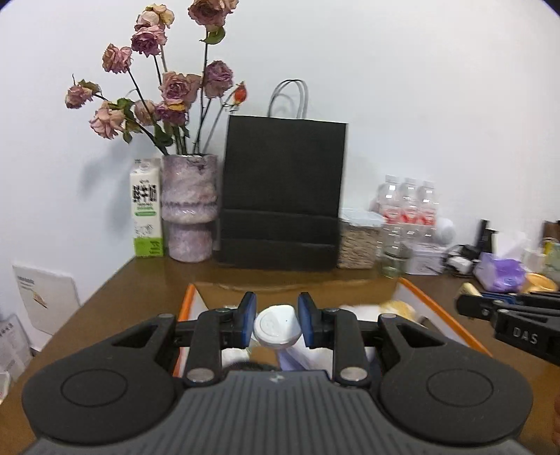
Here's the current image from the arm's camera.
- Need the closer of the surface at (164, 195) and the surface at (110, 187) to the camera.
- Pretty sure it's the surface at (164, 195).
- Report the depth value at the surface at (120, 81). Answer in centimetres.
- Somewhere near 54.4 cm.
- Could you figure out which of the surface at (344, 344) and the surface at (461, 228) is farther away?
- The surface at (461, 228) is the more distant one.
